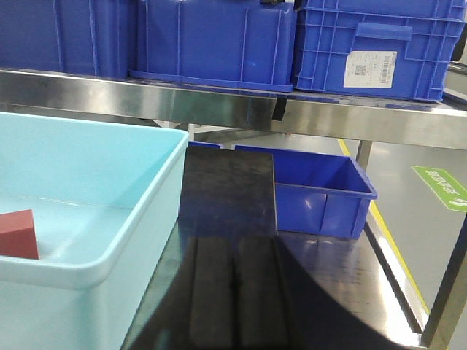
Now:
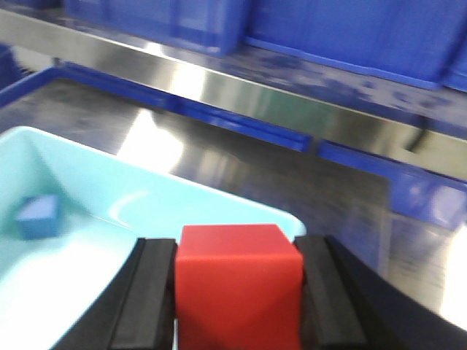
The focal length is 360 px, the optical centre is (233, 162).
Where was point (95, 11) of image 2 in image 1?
out of view
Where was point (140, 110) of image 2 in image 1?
hidden
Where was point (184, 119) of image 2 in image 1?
hidden
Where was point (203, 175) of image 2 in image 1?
hidden
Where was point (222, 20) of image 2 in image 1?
[108, 45]
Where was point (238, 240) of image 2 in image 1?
out of view
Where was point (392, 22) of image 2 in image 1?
[245, 42]
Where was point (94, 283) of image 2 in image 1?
out of view
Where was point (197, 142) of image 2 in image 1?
hidden
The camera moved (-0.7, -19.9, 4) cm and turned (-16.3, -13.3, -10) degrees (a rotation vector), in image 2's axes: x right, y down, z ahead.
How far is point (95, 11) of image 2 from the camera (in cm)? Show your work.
Same point in image 1: out of view, so can't triangulate
Estimated depth ~ 62.4 cm
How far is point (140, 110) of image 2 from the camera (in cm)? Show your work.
Same point in image 1: hidden, so can't triangulate
Estimated depth ~ 65.0 cm
